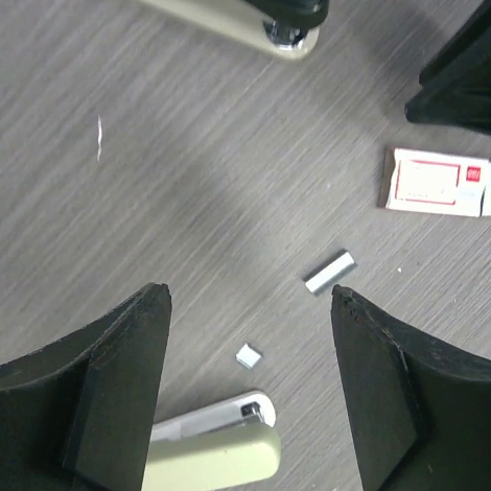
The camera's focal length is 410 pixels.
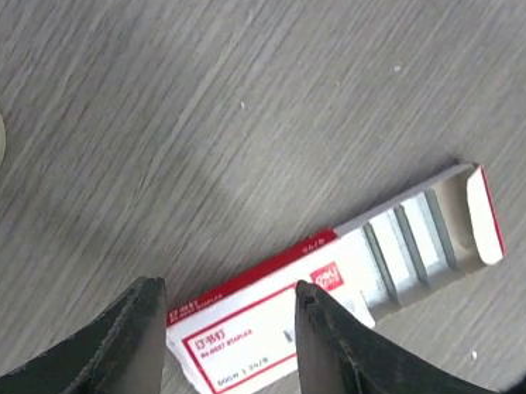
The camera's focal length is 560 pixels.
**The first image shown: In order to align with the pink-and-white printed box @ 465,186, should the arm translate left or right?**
To grasp the pink-and-white printed box @ 465,186, the jaws have to slide right.

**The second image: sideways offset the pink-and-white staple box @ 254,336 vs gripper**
With respect to the gripper tips, the lateral displacement of the pink-and-white staple box @ 254,336 is 0.8 centimeters right.

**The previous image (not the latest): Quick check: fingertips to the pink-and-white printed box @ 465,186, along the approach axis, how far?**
The remaining forward travel before the fingers are even with the pink-and-white printed box @ 465,186 is 11.8 centimeters.

